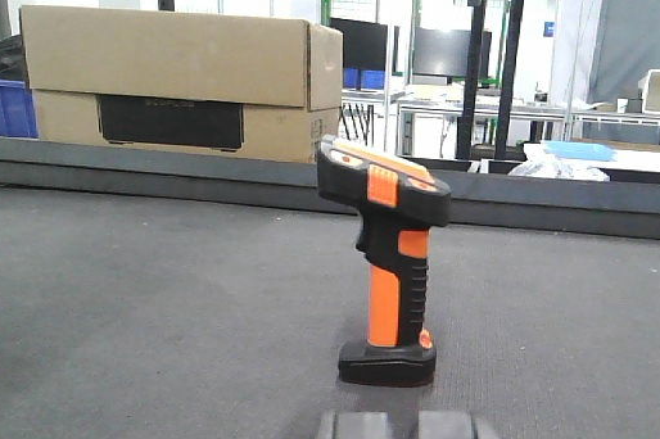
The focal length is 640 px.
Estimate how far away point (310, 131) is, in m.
1.064
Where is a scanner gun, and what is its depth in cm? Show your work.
Pixel: (387, 263)
Endpoints: (383, 154), (383, 385)
Size in the image = 385 − 154 = 231 px
Physical size ≈ 17.7 cm
Depth = focal length × physical size / size in the image = 640 × 17.7 / 231 = 49.0 cm
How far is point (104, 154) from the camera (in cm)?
106.1
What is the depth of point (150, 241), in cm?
83.3
